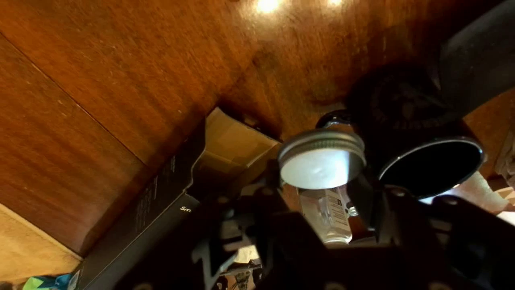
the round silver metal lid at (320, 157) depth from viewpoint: 0.138 meters
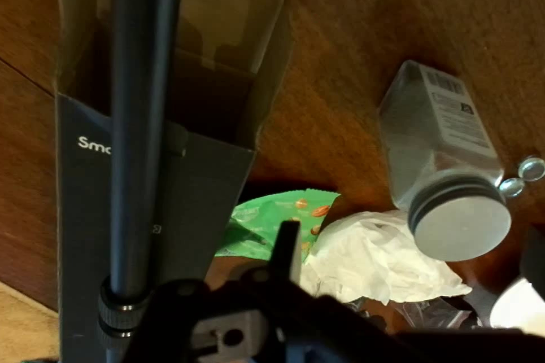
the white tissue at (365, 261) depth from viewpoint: 0.342 meters
